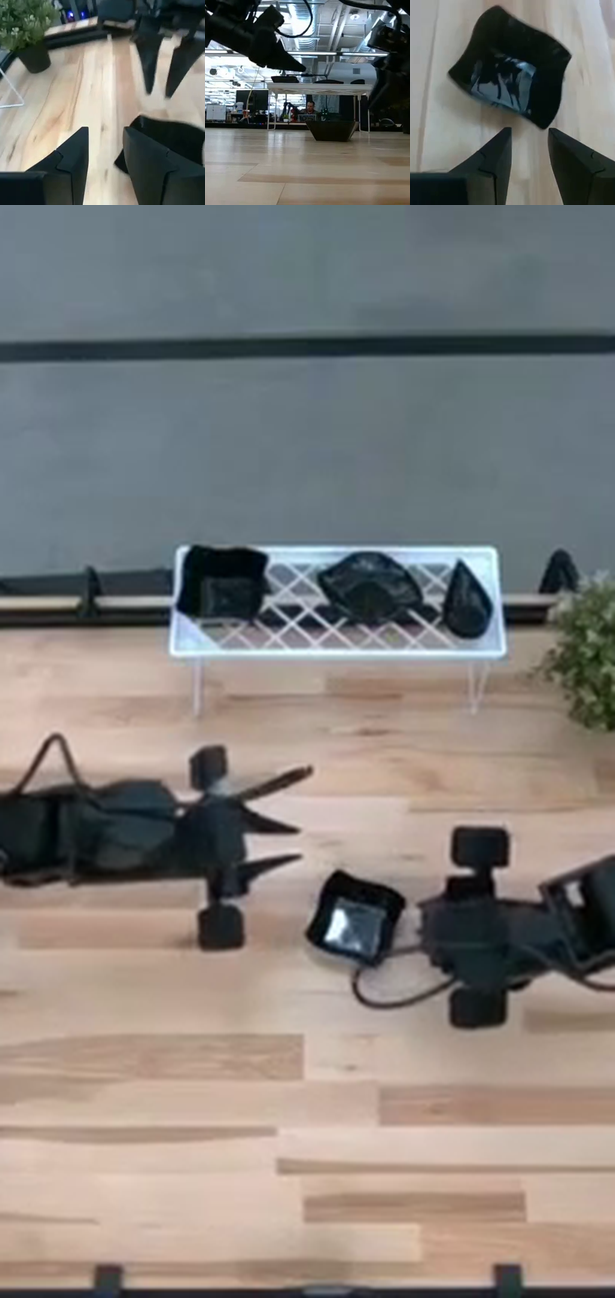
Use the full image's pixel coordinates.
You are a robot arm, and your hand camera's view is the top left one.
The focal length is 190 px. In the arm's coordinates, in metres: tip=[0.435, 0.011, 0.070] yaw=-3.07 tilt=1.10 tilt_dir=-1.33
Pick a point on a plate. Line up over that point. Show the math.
Plate: at (174, 142)
Going straight down, the gripper lands at: (136, 197)
Gap right in the picture ≈ 0.059 m
Gap up in the picture ≈ 0.064 m
Picture right, in the arm's axes = (cos(yaw), sin(yaw)) = (cos(-3.07), sin(-3.07)) = (-0.997, -0.072)
Picture up, in the arm's axes = (-sin(yaw), cos(yaw)) = (0.072, -0.997)
Move = gap right * picture right + gap up * picture up = 0.059 * (-0.997, -0.072) + 0.064 * (0.072, -0.997) = (-0.054, -0.068) m
New position = tip + move = (0.435, 0.011) + (-0.054, -0.068) = (0.381, -0.057) m
Distance to move = sqrt((-0.054)^2 + (-0.068)^2) = 0.087 m
Lined up before the move (within 0.02 m)? 0.087 >= 0.02, so no
